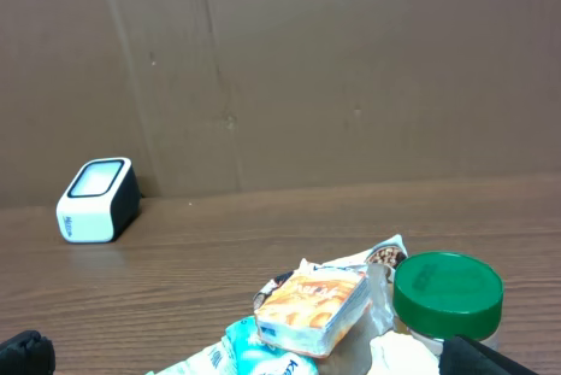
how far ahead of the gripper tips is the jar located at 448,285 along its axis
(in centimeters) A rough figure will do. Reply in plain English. Only counting the approach direction, the jar located at 448,285 is forward of the fingertip plane by 13 centimeters.
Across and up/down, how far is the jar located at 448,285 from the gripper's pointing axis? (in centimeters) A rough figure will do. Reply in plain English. To center the jar located at 448,285 on the tool axis, the gripper moves 12 centimeters right and 8 centimeters down.
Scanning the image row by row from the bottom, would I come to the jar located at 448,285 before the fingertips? No.
